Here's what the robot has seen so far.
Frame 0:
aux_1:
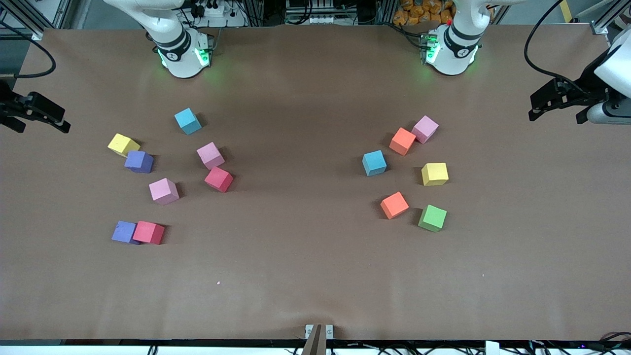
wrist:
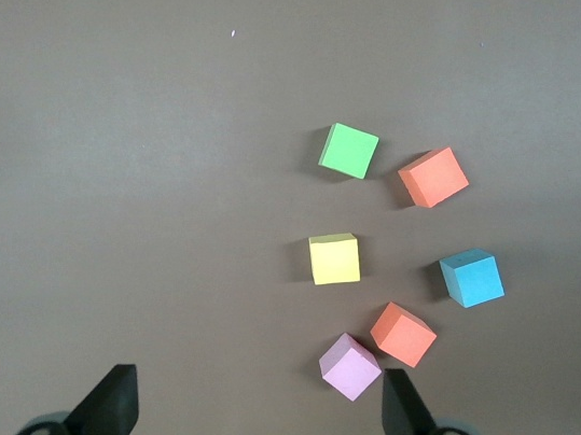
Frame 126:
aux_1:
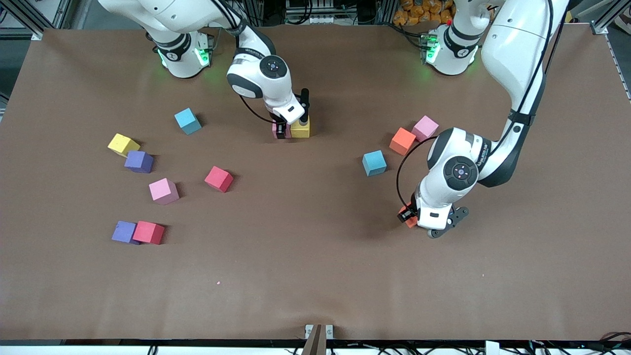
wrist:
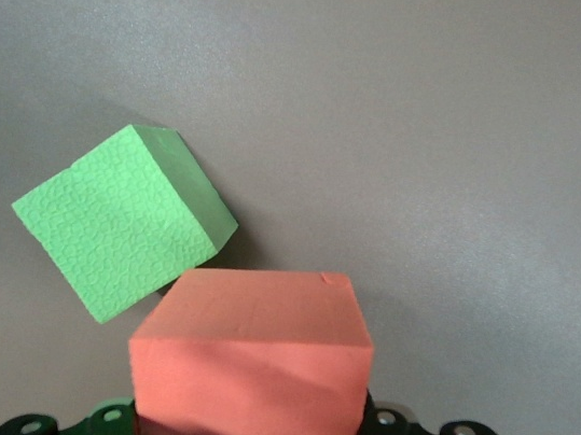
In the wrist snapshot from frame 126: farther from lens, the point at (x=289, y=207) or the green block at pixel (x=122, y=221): the point at (x=289, y=207)
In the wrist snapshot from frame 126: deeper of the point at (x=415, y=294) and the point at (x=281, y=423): the point at (x=415, y=294)
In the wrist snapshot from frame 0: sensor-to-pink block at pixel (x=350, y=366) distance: 598 mm
